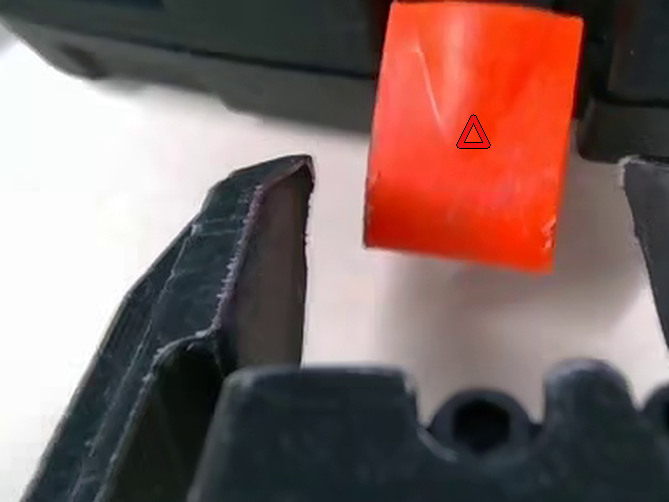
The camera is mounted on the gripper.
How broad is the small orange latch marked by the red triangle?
It measures about 3 centimeters.

